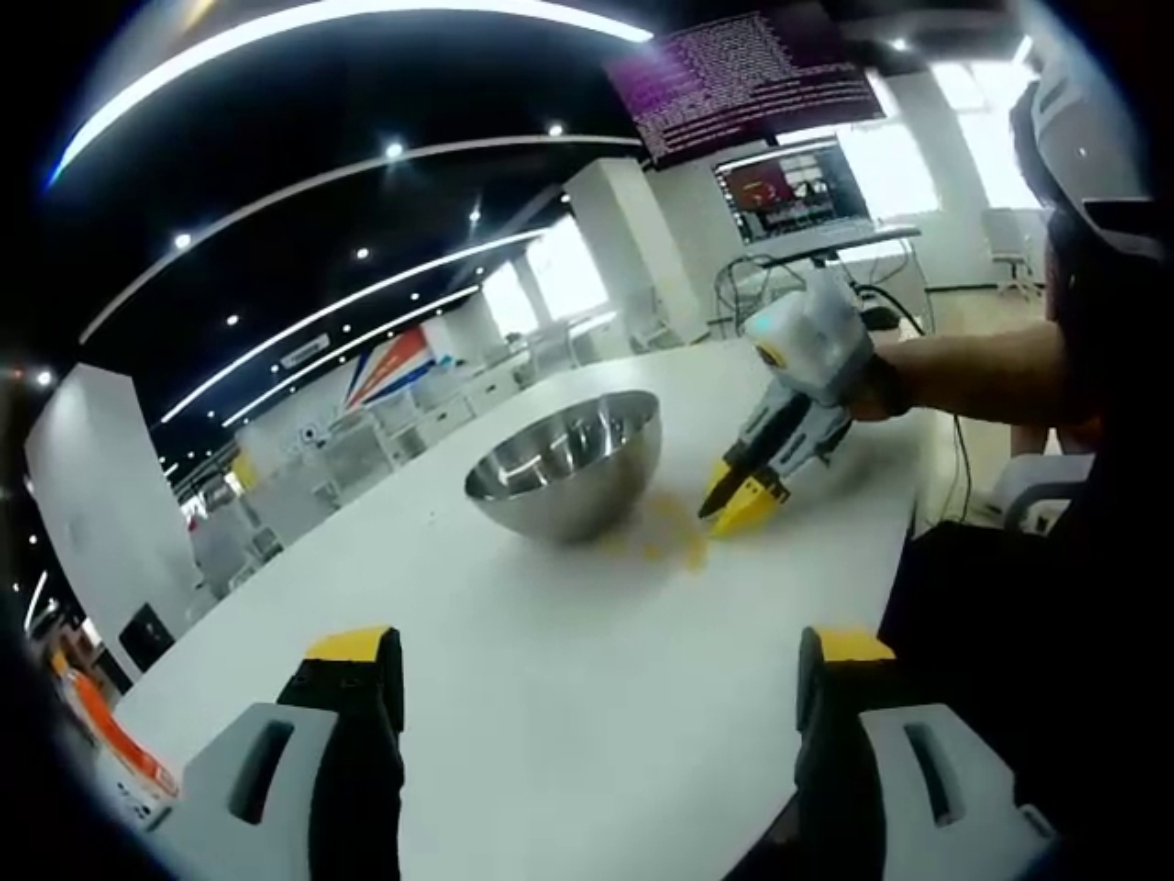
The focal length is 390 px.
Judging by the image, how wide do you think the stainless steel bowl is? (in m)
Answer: Just about 0.15 m.
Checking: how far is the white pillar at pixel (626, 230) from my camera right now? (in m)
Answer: The camera is 3.62 m from the white pillar at pixel (626, 230).
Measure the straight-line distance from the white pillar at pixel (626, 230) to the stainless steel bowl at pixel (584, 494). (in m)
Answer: Just about 4.07 m.
